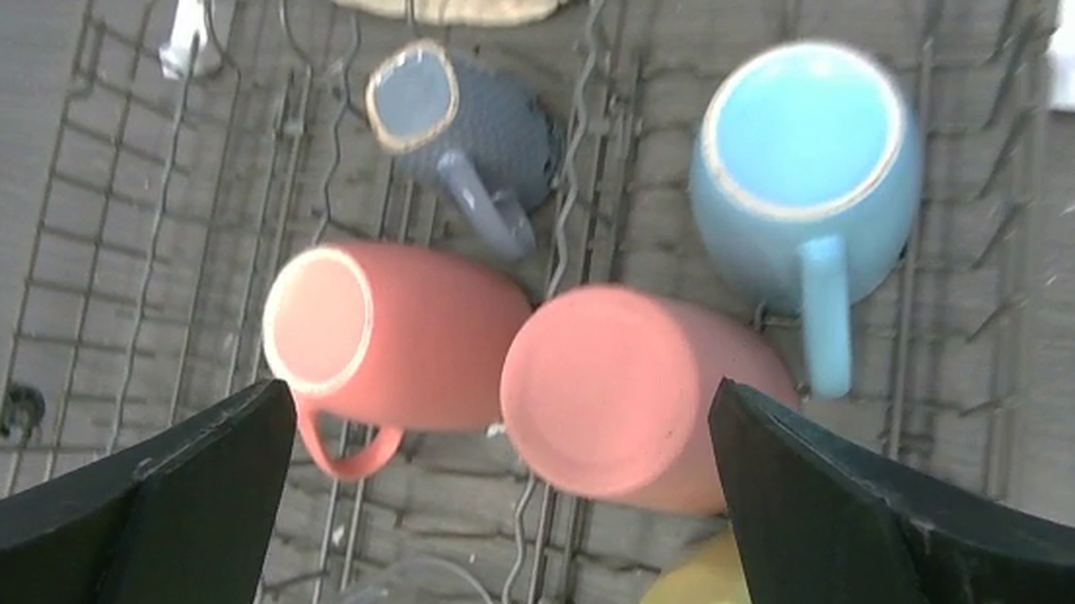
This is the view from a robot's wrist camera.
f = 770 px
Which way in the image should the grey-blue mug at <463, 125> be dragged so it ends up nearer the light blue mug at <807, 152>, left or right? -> Right.
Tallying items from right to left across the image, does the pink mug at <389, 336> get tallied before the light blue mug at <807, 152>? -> No.
